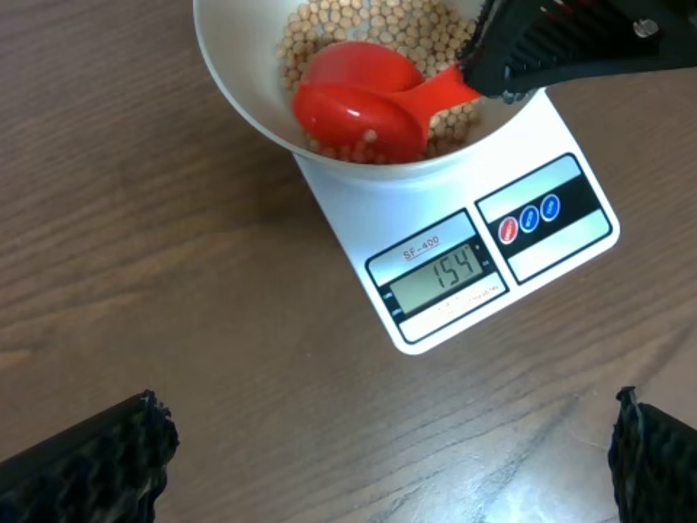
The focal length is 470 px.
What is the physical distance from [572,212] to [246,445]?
235 millimetres

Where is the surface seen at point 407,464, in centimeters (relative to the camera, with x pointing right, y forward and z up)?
(3.4, 27.0, -11.7)

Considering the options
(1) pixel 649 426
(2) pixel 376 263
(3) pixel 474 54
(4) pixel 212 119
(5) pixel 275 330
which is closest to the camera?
(1) pixel 649 426

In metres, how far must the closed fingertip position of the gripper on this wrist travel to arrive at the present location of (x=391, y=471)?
0.196

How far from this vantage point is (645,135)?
284 millimetres

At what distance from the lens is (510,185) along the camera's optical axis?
0.269m

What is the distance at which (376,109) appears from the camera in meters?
0.200

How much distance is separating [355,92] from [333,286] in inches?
5.00

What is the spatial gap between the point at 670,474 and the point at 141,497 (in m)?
0.097

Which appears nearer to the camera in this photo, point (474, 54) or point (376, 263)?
point (474, 54)

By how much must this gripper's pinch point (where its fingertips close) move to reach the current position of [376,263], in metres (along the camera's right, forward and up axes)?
(0.008, 0.175, 0.033)

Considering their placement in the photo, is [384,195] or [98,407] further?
[98,407]

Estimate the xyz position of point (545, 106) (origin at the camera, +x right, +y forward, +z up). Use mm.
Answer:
(118, 272, 93)

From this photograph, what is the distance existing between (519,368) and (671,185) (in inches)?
6.00

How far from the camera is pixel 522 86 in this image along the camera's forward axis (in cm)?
15.7

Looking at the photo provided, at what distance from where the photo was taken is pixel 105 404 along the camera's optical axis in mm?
294

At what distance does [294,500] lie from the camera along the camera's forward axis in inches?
10.77

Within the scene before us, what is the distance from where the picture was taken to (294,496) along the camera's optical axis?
0.899ft

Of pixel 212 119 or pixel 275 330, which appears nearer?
pixel 275 330

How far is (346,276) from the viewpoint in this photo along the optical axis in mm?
291

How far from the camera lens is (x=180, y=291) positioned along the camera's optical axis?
11.82 inches

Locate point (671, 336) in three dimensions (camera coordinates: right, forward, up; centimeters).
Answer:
(19.4, 26.3, -4.5)

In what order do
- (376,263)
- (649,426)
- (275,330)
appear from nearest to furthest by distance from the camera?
(649,426) → (376,263) → (275,330)

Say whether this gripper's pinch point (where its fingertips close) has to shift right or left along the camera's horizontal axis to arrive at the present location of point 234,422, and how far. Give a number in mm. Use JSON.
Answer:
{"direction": "left", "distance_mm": 75}

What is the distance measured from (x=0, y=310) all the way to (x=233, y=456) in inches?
6.72

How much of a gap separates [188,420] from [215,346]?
0.045 metres

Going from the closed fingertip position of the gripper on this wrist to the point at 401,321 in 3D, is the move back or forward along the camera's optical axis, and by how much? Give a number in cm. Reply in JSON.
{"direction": "forward", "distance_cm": 17.2}
